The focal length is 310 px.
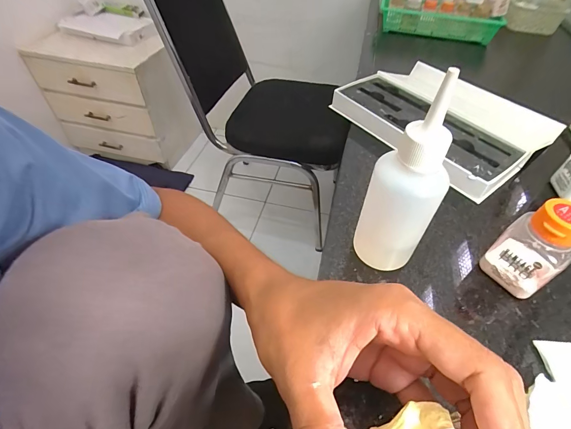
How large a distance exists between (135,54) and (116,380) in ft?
4.146

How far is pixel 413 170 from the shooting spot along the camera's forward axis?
7.20 inches

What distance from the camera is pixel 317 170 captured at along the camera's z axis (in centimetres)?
91.1

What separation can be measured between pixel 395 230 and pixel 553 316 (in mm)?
138

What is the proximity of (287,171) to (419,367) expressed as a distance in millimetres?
832

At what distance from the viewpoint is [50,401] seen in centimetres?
15.5

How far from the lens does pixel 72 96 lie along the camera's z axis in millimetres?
1227

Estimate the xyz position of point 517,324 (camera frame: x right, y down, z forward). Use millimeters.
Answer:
(168, 80, 221)

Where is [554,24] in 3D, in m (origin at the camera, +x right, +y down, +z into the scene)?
(0.732, -0.514, 0.809)

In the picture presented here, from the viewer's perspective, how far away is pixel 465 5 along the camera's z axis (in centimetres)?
76.4

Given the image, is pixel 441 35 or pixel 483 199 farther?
pixel 441 35

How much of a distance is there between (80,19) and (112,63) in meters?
0.317

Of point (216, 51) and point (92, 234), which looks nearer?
point (92, 234)

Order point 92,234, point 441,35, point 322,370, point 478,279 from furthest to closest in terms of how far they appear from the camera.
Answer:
1. point 441,35
2. point 478,279
3. point 92,234
4. point 322,370

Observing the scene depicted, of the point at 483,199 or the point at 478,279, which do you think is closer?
the point at 478,279

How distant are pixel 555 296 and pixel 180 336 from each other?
27.4 centimetres

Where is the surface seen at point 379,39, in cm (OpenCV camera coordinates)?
(25.5, -47.4, 83.5)

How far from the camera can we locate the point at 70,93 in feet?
4.005

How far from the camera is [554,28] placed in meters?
0.817

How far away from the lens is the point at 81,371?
14.8 centimetres

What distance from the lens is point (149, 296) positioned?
0.164 meters

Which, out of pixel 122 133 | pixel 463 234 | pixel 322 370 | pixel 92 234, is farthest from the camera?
pixel 122 133

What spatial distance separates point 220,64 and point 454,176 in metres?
1.091
